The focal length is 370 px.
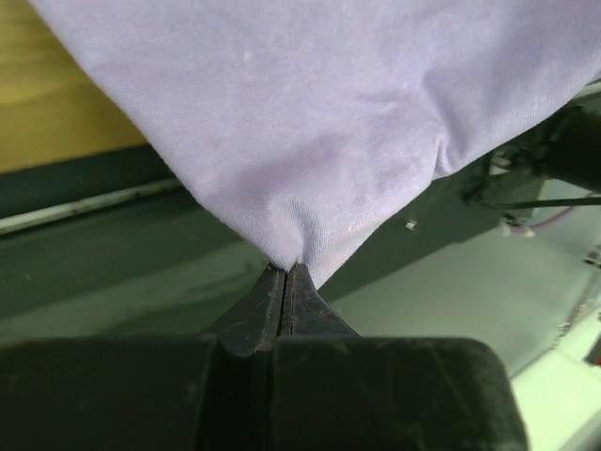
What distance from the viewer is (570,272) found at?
614 mm

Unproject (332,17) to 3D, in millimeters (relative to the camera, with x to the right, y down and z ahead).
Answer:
(13, -96, 164)

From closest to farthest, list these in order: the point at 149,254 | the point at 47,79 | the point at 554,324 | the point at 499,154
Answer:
the point at 47,79 < the point at 149,254 < the point at 499,154 < the point at 554,324

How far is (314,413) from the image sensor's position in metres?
0.030

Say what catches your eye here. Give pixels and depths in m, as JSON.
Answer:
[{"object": "cloth", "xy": [319, 122], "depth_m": 0.170}]

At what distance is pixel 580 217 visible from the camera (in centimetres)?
50.9

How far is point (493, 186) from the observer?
324 millimetres

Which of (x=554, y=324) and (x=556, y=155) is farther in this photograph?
(x=554, y=324)

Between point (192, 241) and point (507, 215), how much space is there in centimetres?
33.0

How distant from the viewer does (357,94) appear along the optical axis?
0.178m

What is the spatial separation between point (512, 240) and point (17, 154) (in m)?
0.452

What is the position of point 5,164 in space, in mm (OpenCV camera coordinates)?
(-115, -26, 141)

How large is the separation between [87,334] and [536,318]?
689mm

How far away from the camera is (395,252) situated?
0.305 meters

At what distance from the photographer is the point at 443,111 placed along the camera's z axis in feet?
0.623

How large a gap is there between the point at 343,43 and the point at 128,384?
0.174 meters

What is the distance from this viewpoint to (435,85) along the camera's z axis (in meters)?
0.190

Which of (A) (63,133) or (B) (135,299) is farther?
(B) (135,299)
